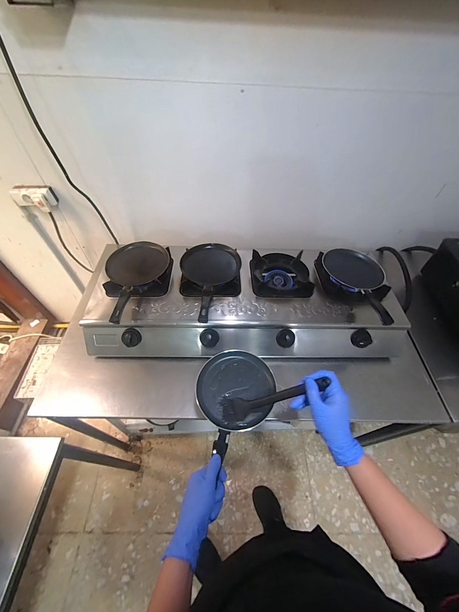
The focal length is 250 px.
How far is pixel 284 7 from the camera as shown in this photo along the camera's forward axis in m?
0.576

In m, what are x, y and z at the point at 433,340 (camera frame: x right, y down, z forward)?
(0.728, 0.123, 0.878)

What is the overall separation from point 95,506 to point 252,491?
70.3 cm

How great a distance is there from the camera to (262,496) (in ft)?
3.739

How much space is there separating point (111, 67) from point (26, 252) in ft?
2.906

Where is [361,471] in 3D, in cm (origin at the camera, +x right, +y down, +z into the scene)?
(20.6, 25.8, 38.3)

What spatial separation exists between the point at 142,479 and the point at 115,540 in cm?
22.2

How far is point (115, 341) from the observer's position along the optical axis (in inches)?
26.90

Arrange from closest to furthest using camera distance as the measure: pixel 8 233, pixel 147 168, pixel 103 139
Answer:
pixel 103 139 → pixel 147 168 → pixel 8 233

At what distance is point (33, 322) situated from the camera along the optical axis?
1471 millimetres

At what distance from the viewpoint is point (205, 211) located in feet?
3.433

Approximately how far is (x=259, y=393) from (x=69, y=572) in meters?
1.173

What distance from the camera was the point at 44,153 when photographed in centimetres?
80.0

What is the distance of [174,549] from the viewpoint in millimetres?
361

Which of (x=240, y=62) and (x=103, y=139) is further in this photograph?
(x=103, y=139)

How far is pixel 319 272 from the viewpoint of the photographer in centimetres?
78.5

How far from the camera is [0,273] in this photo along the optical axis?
4.096 feet

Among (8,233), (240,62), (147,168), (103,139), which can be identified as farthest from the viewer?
(8,233)

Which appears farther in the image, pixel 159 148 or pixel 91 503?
pixel 91 503

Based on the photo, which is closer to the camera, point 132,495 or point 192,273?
point 192,273

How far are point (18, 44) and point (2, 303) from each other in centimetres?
121.9

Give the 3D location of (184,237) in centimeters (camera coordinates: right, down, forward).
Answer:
(-20.2, -31.1, 111.5)

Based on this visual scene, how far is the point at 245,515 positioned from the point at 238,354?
0.957m
